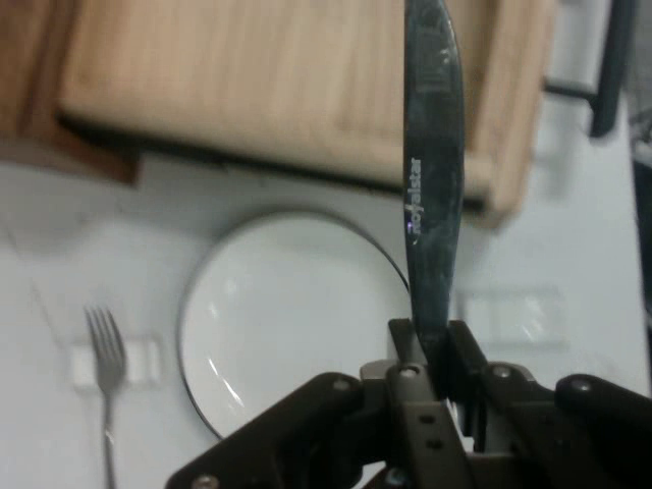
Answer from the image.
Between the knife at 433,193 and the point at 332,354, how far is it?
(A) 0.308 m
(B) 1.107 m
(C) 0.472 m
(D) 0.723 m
A
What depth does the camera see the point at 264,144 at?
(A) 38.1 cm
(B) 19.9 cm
A
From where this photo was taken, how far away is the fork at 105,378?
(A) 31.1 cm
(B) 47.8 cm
B
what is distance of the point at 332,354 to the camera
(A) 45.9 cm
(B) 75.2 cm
A
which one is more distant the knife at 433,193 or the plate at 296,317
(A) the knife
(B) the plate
B
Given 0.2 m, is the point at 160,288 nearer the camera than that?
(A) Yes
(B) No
B
